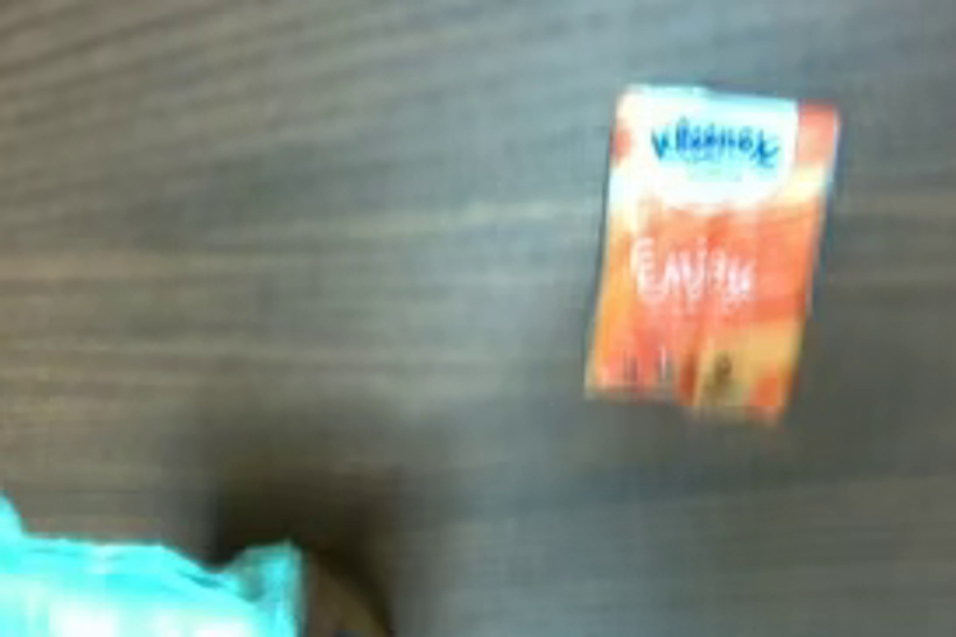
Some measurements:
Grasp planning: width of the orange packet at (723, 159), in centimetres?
Just about 4.9 centimetres.

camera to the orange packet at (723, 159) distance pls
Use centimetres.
Depth: 26.3 centimetres.

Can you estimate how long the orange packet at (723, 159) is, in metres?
around 0.075 metres

